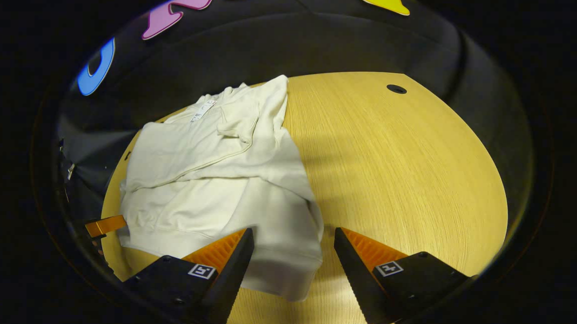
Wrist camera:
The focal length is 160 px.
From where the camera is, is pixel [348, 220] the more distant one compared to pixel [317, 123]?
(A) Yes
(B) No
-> B
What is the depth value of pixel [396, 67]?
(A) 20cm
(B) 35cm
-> B
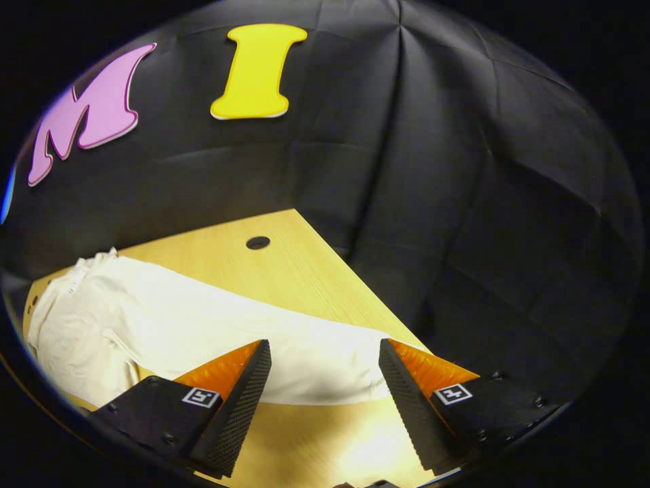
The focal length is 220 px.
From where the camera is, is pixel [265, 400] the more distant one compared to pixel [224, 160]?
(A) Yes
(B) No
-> B
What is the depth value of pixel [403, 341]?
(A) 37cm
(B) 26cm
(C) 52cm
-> B
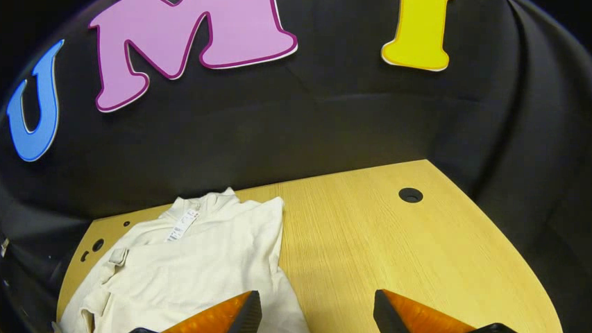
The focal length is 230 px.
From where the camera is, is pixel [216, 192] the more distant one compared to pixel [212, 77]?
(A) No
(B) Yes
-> B
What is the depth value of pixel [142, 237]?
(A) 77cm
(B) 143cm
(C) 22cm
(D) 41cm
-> D
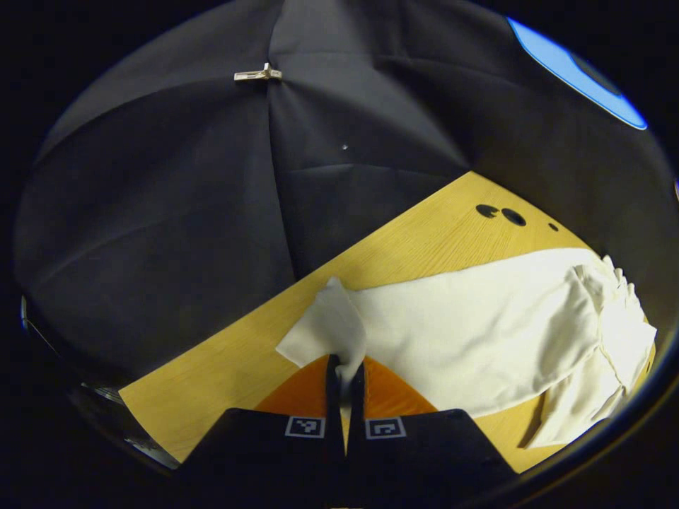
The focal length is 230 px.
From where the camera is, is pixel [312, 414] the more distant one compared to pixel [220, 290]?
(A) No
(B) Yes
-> A
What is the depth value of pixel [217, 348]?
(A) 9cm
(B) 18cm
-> B
